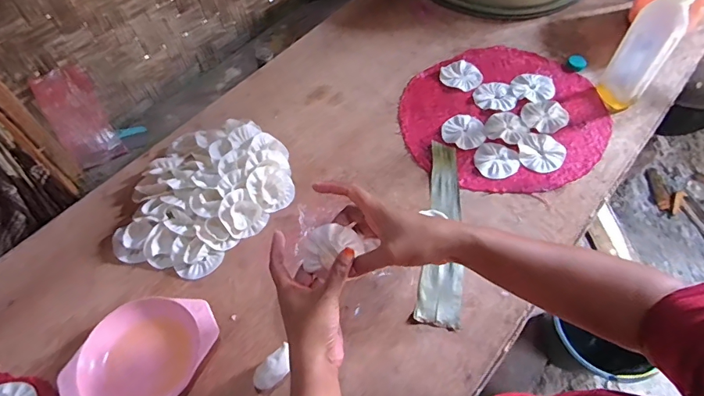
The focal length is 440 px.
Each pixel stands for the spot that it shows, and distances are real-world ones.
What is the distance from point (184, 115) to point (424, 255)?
2.285 ft

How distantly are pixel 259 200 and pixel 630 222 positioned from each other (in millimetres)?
1648

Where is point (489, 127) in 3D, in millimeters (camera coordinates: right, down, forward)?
(240, -122, 768)

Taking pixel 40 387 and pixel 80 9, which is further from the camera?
pixel 80 9

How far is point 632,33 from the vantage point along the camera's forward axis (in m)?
0.72

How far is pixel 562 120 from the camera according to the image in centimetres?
76.5

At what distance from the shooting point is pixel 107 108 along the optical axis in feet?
2.82

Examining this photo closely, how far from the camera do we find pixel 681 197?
5.727 feet

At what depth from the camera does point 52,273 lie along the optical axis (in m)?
0.65

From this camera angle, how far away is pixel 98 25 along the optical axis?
0.78 m

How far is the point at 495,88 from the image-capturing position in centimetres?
81.2

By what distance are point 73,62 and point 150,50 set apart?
14.3cm

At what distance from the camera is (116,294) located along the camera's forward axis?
63.2 cm

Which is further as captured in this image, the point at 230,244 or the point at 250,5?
the point at 250,5

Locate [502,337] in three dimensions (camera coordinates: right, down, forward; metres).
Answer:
(0.198, 0.184, 0.575)

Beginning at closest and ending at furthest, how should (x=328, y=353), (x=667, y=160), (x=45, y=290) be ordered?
(x=328, y=353), (x=45, y=290), (x=667, y=160)

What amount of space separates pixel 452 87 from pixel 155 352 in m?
0.66

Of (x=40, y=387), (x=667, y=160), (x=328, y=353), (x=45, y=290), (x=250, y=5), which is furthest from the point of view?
(x=667, y=160)

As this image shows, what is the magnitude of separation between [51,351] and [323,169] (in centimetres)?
45.8

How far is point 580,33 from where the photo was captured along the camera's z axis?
0.88 meters

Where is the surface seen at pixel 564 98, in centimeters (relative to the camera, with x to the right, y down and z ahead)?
(38.2, -17.8, 79.1)

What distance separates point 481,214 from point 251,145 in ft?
1.26

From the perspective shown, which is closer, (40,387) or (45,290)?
(40,387)
